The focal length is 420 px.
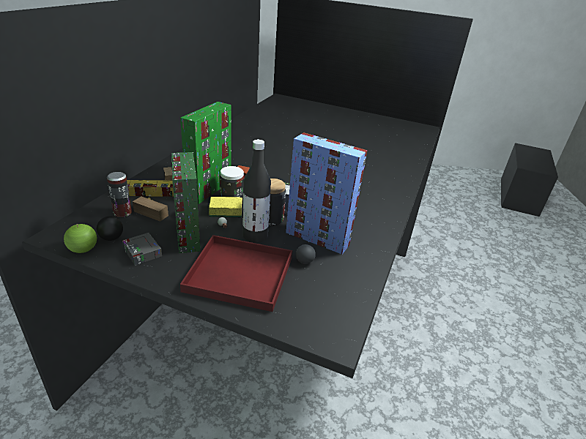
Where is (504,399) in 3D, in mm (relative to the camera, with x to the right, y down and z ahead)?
(933, 794, 1861)

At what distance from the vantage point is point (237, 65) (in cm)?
222.7

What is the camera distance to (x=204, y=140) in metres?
1.31

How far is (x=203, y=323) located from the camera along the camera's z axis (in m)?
2.09

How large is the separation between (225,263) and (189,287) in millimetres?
145

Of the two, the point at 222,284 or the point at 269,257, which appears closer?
the point at 222,284

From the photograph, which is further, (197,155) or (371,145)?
(371,145)

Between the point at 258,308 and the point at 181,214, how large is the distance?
320mm

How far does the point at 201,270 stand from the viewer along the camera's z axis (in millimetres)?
1114

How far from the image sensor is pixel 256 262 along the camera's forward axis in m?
1.16

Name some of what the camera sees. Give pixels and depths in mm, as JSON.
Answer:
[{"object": "block", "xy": [150, 208], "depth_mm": 1283}, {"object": "box", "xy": [208, 145], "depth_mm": 1336}, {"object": "tray", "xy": [238, 273], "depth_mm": 1115}, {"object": "sponge", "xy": [225, 207], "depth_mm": 1319}]

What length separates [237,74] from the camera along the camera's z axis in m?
2.25

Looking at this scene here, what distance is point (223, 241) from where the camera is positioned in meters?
1.21

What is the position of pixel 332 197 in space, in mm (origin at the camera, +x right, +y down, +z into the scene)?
(107, -61, 1149)

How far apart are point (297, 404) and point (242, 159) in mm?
1044

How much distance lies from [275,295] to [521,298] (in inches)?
77.56

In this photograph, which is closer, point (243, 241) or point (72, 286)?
point (243, 241)

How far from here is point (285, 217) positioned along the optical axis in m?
1.36
